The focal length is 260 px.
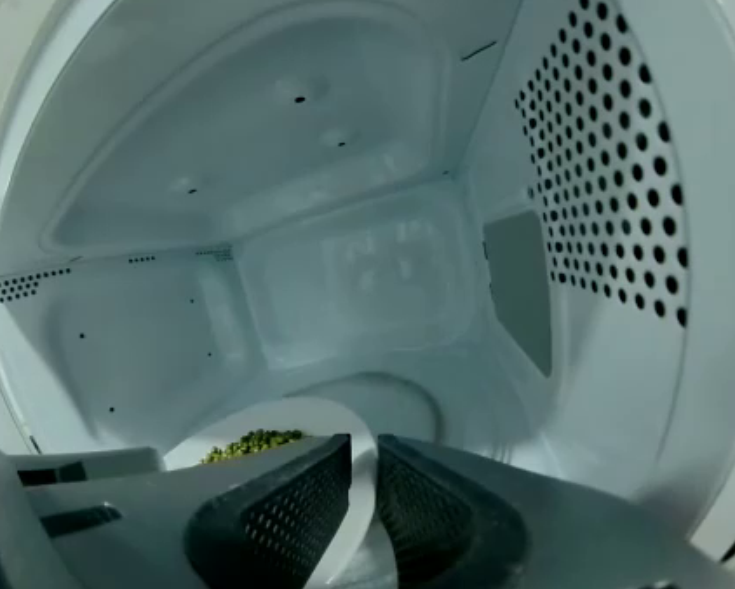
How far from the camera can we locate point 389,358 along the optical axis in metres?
0.280

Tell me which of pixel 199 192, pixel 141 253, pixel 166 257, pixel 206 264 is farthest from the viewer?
pixel 206 264

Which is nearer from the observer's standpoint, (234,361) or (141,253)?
(141,253)

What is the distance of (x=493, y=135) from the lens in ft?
0.351

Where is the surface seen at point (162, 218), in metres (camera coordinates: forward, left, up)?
(0.181, 0.168, 0.063)

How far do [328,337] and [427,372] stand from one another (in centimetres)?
13.5

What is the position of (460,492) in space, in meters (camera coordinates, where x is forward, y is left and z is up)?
(0.060, -0.026, -0.054)

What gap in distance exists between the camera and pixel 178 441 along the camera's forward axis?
0.188 meters

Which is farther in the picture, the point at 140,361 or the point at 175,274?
the point at 175,274

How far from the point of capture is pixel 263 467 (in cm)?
7.1

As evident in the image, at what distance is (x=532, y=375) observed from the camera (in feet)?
0.398

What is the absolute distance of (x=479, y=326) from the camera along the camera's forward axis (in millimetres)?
257

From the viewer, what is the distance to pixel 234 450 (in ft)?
0.421

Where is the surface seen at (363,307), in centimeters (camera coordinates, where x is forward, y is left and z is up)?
(30.3, 0.5, -1.5)

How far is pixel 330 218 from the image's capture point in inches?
11.32

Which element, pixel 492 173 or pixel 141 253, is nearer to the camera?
pixel 492 173

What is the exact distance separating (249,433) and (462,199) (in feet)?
0.823

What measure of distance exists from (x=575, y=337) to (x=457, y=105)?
115 mm

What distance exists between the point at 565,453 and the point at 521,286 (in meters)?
0.079

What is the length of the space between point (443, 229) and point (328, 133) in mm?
155

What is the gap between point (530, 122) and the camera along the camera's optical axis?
7.0cm

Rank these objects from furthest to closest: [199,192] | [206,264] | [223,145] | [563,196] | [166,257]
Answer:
[206,264] > [166,257] > [199,192] > [223,145] > [563,196]

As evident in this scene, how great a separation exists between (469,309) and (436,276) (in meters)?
0.050
